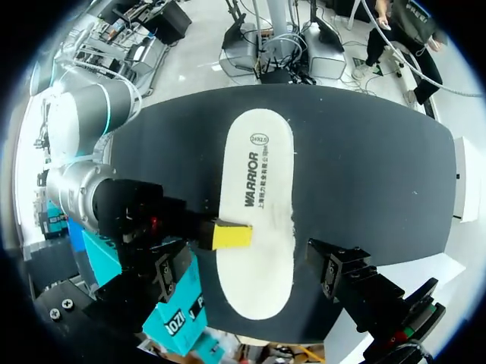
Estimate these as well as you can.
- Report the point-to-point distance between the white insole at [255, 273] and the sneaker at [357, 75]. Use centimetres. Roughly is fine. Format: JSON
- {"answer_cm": 141}
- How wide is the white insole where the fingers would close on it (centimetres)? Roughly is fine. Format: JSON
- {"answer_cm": 7}
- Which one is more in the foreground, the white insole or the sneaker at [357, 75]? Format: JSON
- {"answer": "white insole"}
